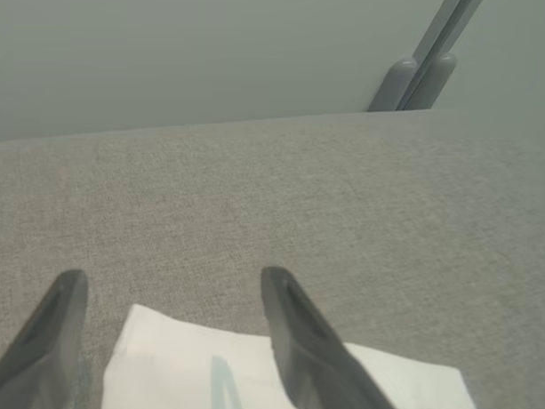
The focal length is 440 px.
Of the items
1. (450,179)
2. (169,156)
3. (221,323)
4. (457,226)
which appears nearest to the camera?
(221,323)

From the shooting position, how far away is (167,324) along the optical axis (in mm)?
147

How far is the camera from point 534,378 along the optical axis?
0.184m

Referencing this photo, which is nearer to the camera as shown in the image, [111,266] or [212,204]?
[111,266]

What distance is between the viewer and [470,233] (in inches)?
9.22

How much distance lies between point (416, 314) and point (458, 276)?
3.6 cm

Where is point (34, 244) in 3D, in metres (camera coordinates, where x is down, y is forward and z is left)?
(0.014, 0.152, 0.090)

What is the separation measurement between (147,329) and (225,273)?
0.130ft

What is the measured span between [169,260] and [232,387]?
0.178 feet

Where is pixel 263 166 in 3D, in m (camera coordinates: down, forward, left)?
(-0.019, 0.226, 0.005)

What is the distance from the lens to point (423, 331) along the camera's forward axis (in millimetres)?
181

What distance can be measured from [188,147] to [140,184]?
0.039 meters

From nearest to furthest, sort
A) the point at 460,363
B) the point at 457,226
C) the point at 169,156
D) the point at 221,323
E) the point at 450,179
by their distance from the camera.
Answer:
the point at 221,323, the point at 460,363, the point at 169,156, the point at 457,226, the point at 450,179

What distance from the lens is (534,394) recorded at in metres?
0.179

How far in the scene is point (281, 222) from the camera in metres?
0.200

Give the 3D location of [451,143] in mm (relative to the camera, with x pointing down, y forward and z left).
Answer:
(-36, 297, -107)

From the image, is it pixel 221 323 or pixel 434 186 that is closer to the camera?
pixel 221 323

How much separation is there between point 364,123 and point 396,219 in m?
0.085

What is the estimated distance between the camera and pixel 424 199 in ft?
0.797

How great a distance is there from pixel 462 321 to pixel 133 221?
0.464ft

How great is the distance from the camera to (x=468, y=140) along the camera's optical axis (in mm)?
306

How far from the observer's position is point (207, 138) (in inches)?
9.11

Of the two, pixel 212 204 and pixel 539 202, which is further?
pixel 539 202
